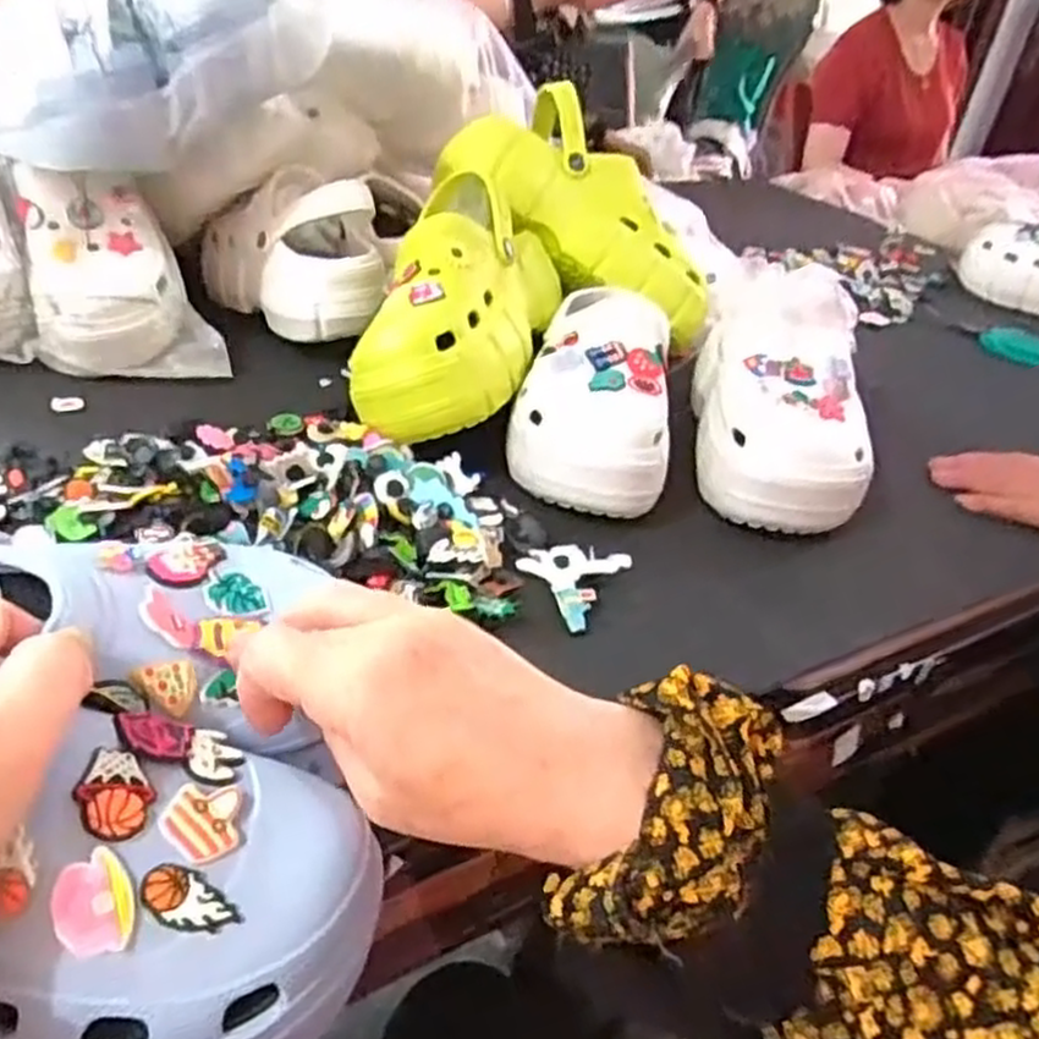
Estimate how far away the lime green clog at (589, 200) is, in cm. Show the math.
Edges: (453, 137), (706, 326)
Real size ≈ 27.7 cm
Size in pixels = √((706 − 453)² + (326 − 137)²) = 316 px
Focal length ≈ 900 px
Distance = focal length × real size ÷ size in pixels = 900 × 27.7 ÷ 316 = 78.9 cm
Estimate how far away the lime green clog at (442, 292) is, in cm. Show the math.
Edges: (494, 184), (376, 432)
Real size ≈ 20.0 cm
Size in pixels = √((494 − 376)² + (432 − 184)²) = 275 px
Distance = focal length × real size ÷ size in pixels = 900 × 20.0 ÷ 275 = 65.5 cm
